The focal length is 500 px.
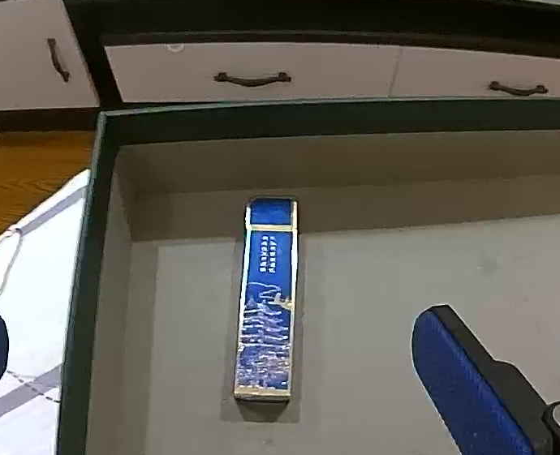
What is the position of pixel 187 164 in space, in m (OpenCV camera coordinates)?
(-0.035, -0.024, 0.189)

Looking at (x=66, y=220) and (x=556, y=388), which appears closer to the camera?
(x=556, y=388)

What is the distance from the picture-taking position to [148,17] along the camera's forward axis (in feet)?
2.760

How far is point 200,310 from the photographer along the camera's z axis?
19.2 cm

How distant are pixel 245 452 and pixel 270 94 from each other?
931 mm

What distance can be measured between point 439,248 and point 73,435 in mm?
157

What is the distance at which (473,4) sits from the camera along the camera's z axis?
0.832m

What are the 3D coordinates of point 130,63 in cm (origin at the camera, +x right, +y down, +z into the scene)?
(-29.9, -33.0, 94.0)

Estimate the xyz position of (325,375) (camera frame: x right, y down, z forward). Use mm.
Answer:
(18, 55, 182)

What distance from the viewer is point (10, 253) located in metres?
0.202

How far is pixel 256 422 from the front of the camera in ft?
0.567

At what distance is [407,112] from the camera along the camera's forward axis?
0.180 m

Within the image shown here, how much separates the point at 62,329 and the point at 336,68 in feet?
2.863

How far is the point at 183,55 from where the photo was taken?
92.2 cm

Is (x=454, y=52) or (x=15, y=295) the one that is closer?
(x=15, y=295)

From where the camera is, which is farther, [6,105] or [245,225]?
[6,105]

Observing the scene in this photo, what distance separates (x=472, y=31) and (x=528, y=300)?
855 millimetres

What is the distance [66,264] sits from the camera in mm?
201

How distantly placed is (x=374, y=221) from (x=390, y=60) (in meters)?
0.818

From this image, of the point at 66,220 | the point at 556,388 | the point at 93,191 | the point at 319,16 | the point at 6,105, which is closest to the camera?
the point at 93,191

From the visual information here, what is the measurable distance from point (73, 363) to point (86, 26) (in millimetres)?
892

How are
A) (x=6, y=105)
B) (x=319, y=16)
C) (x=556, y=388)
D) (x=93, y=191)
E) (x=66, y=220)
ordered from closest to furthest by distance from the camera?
(x=93, y=191) < (x=556, y=388) < (x=66, y=220) < (x=319, y=16) < (x=6, y=105)

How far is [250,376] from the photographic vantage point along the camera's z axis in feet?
0.543
